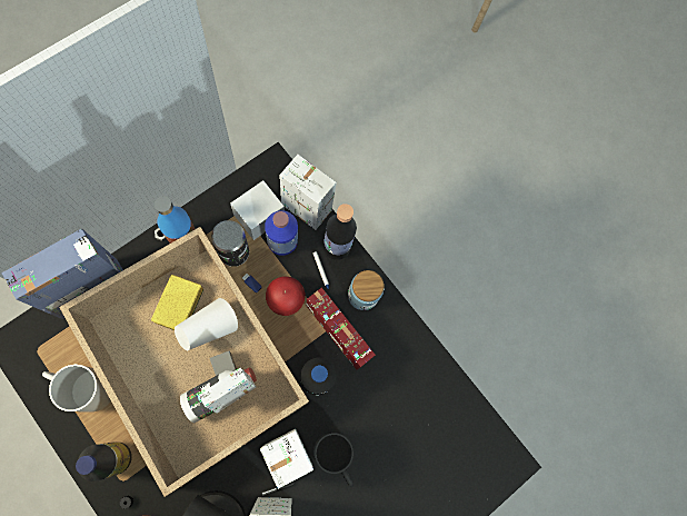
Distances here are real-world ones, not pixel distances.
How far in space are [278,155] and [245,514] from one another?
760 mm

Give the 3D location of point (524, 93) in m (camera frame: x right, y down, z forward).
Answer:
(0.755, -0.686, 2.503)

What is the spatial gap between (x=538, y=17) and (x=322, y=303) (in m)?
2.02

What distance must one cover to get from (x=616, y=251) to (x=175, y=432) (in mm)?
1866

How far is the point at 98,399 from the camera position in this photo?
3.660ft

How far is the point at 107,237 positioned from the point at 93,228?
0.354 feet

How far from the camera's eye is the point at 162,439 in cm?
117.7

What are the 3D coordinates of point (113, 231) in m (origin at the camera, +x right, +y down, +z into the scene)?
(-0.728, -0.083, 1.886)

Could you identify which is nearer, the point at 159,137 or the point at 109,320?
the point at 109,320

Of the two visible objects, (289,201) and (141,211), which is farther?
(141,211)

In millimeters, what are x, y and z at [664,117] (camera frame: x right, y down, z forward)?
(1351, -593, 2526)

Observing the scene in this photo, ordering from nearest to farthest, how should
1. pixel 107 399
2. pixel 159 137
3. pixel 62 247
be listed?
pixel 62 247
pixel 107 399
pixel 159 137

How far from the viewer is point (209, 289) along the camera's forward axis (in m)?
1.26

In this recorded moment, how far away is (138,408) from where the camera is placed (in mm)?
1182

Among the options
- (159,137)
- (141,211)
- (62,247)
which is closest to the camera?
(62,247)

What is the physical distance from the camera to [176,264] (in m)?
1.25

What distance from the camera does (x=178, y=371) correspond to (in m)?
1.21

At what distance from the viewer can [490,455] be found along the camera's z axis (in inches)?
48.14

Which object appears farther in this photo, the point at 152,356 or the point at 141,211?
the point at 141,211

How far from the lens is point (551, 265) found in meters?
2.32

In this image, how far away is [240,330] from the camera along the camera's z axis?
4.083ft

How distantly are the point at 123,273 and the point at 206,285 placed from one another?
0.18 metres

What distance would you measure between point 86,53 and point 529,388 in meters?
1.79
